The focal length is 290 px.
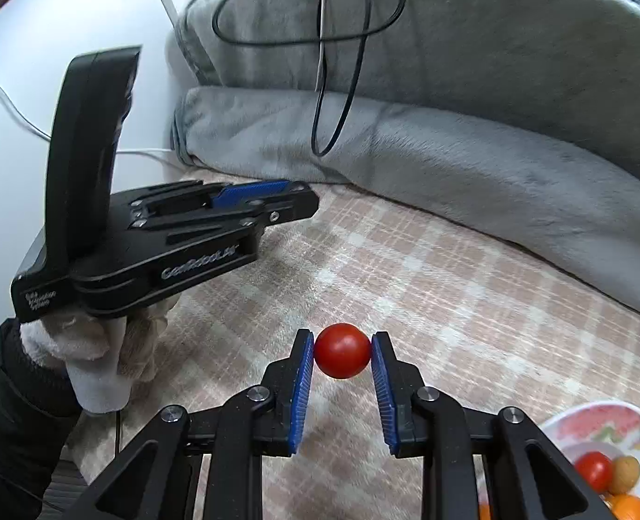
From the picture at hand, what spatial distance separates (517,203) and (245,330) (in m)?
0.212

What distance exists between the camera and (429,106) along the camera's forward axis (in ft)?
0.633

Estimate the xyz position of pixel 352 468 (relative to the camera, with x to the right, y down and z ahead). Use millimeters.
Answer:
(17, 122, 136)

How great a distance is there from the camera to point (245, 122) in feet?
0.919

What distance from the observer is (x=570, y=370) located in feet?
0.403

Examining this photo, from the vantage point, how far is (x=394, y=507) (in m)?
0.115

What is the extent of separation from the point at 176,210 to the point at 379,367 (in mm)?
147

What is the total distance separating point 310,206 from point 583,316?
211 millimetres

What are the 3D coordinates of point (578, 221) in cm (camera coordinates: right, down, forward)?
(17.2, -2.8, 13.2)

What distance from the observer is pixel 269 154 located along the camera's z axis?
27.0 cm

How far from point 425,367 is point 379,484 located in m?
0.079

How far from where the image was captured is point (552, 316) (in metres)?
0.146

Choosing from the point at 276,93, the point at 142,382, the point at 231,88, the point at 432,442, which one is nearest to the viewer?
the point at 432,442

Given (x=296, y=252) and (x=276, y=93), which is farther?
(x=276, y=93)

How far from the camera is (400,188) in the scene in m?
0.214

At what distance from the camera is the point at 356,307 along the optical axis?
192 millimetres

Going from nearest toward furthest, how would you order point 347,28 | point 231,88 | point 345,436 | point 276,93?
point 345,436
point 347,28
point 276,93
point 231,88

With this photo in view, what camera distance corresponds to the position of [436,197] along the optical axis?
0.199 metres

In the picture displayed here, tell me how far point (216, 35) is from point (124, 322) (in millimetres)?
288

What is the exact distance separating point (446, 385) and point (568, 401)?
0.090m

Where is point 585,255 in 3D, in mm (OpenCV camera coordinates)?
(185, -5, 136)

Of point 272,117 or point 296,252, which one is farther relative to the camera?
point 272,117

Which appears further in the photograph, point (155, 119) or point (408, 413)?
point (155, 119)
